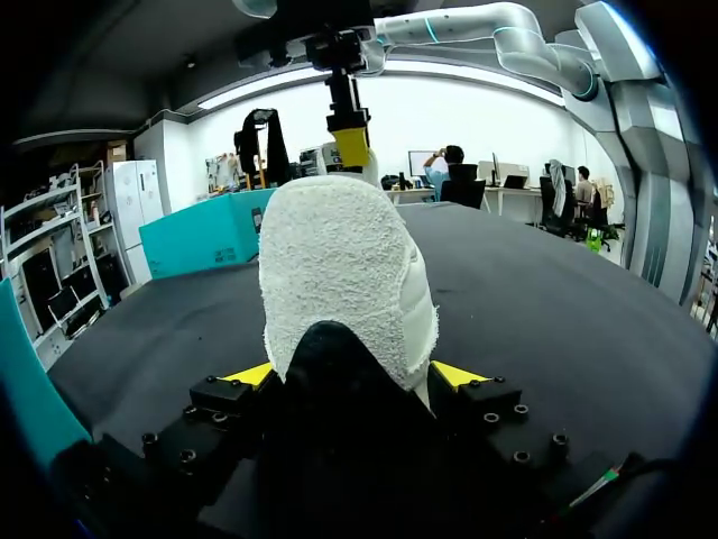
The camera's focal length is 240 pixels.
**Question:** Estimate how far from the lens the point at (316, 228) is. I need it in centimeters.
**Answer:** about 7.7 cm

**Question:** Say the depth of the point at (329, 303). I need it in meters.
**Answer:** about 0.079 m

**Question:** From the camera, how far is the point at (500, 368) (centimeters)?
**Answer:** about 12.4 cm

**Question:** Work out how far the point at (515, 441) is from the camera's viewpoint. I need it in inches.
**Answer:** about 1.6 in

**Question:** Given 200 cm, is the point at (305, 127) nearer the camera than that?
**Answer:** no

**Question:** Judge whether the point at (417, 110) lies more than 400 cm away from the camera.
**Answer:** no

